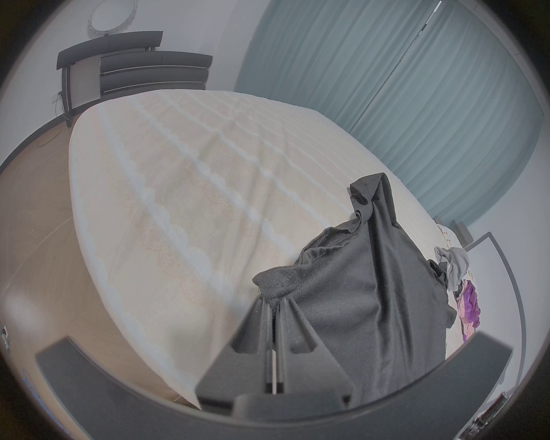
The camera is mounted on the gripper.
(1) Estimate the distance that separates the point at x=375, y=236 and the point at x=343, y=100.
a. 155.7 centimeters
b. 103.1 centimeters
Solution: a.
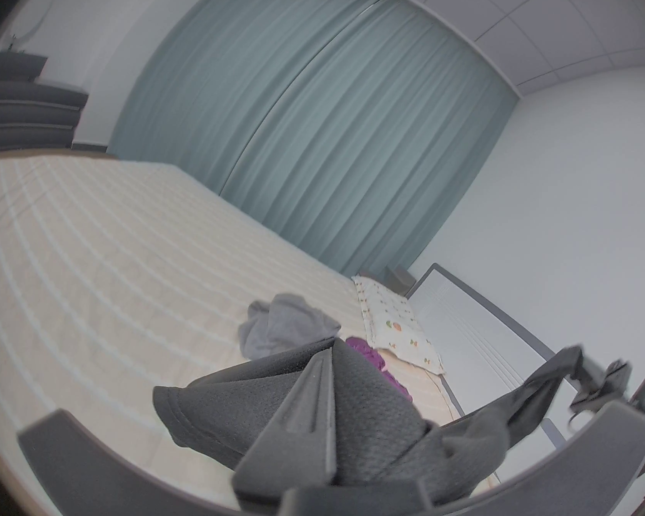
(2) Estimate the distance that separates the point at x=233, y=191 and the point at x=426, y=284.
a. 296.3 centimeters
b. 534.1 centimeters
c. 91.2 centimeters
d. 164.4 centimeters
Solution: d.
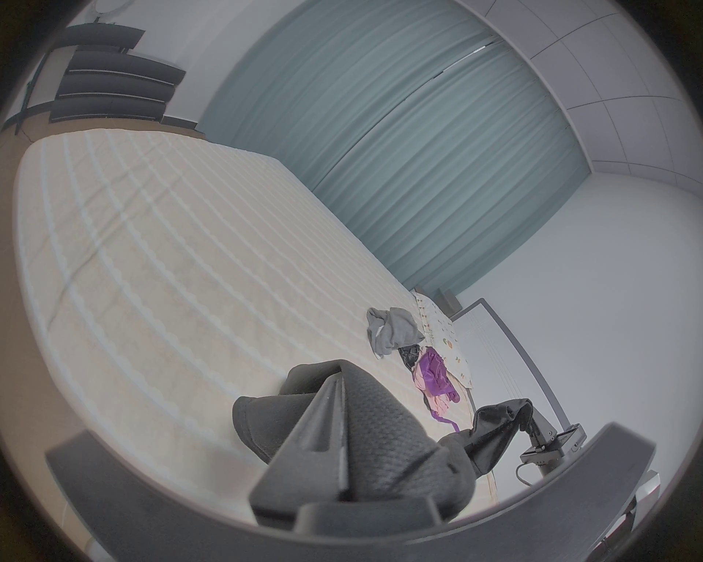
(3) Estimate the distance that separates the point at x=372, y=325 and the point at x=242, y=233.
a. 28.6 centimeters
b. 49.5 centimeters
Solution: b.
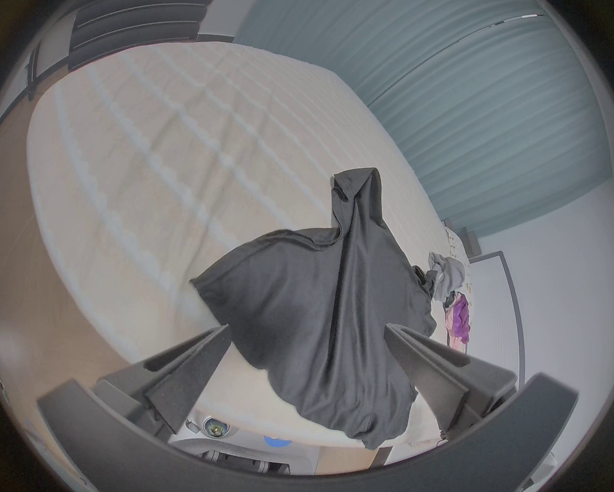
(4) Estimate the distance that separates the point at x=247, y=396 and the point at x=399, y=238.
a. 22.5 centimeters
b. 48.0 centimeters
Solution: b.
